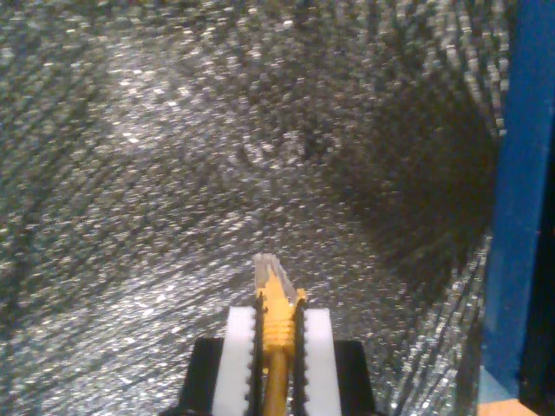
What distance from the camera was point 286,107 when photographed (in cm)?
29.9

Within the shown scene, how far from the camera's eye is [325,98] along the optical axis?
0.305 metres

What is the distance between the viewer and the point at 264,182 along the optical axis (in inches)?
11.90

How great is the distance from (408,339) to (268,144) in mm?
161

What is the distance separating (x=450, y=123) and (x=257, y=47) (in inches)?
5.23

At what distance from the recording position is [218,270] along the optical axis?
0.983 feet

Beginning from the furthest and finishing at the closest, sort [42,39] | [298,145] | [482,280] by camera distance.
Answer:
[482,280]
[298,145]
[42,39]

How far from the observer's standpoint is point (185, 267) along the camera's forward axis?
293 mm

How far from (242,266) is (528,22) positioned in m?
0.233

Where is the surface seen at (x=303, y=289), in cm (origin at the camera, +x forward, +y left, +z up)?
(31.9, -1.2, -5.0)

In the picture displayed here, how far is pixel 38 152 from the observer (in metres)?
0.262

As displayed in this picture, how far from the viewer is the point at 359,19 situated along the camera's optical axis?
30.2 cm

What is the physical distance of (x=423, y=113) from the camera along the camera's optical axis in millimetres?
327

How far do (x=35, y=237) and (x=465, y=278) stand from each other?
26.5 centimetres

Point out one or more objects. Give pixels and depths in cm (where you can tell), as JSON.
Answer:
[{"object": "clear plug", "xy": [266, 269]}, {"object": "cable", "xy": [277, 347]}, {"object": "black bubble-wrap mat", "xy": [174, 174], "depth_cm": 28.5}]

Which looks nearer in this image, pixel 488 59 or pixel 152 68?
pixel 152 68

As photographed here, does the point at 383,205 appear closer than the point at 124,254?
No

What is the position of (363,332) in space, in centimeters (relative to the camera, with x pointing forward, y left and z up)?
(33.8, -5.1, -8.1)
